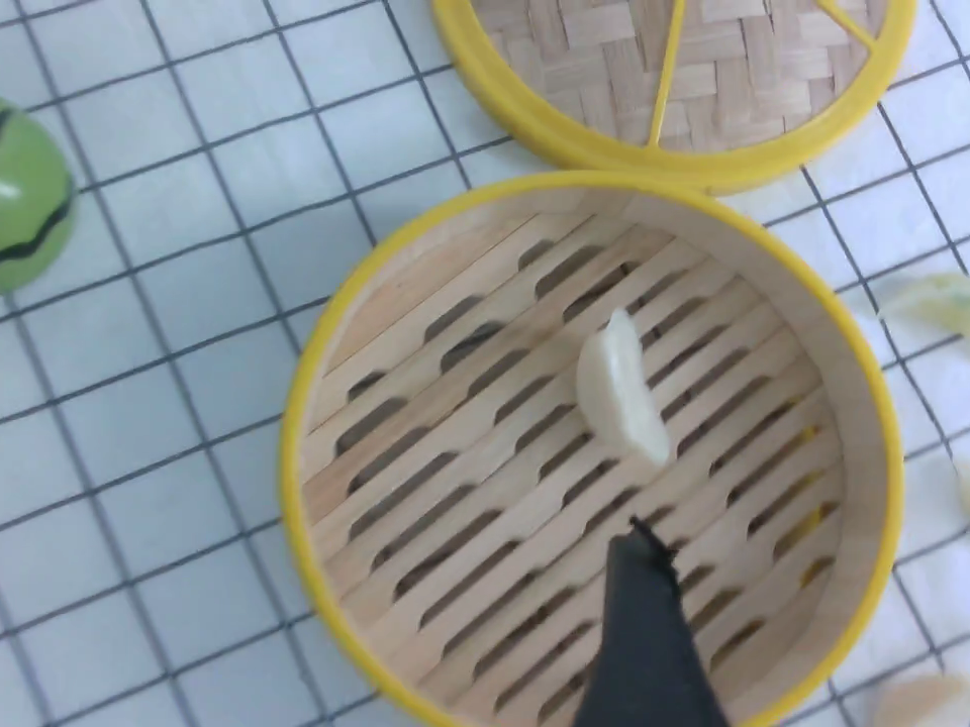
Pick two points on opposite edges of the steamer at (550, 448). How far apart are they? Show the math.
True span: about 22.2 cm
Opposite edges: (279, 448), (902, 448)
Span in pixels = 902 - 279 = 623 px
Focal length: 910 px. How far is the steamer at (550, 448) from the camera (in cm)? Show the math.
Distance from the camera = focal length * true span / span in pixels = 910 * 22.2 / 623 = 32.4 cm
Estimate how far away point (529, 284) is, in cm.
35.7
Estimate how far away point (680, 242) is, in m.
0.357
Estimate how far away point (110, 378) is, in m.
0.384
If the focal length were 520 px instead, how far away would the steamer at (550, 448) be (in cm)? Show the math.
Distance from the camera = focal length * true span / span in pixels = 520 * 22.2 / 623 = 18.5 cm
